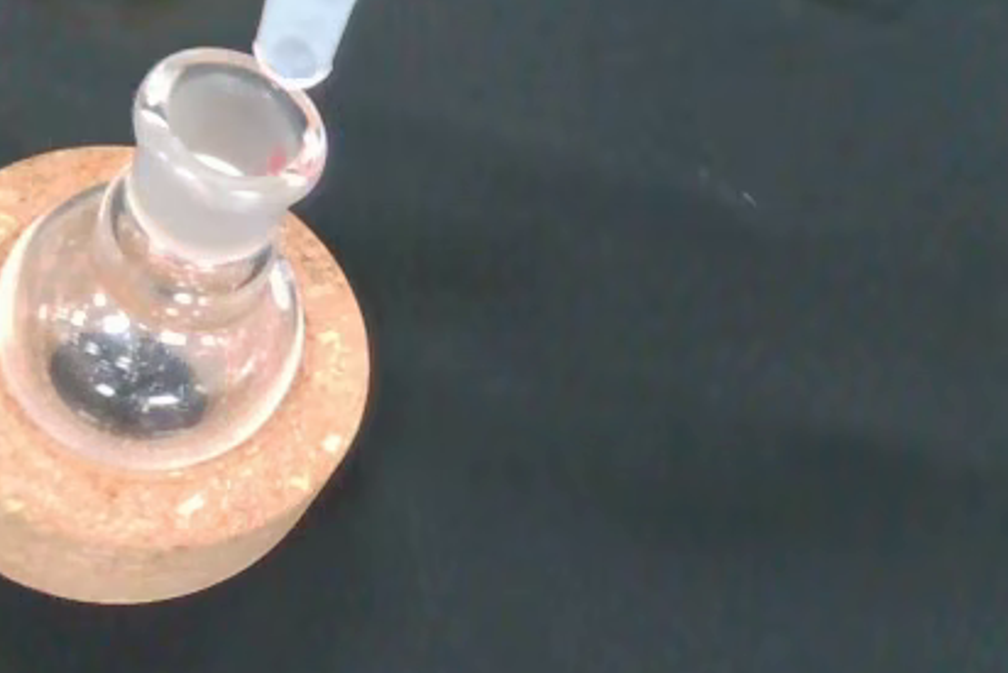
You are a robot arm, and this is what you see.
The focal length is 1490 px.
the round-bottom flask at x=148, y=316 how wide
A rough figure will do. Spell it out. Forty-four millimetres
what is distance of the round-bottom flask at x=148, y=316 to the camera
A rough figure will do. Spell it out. Two hundred forty-two millimetres
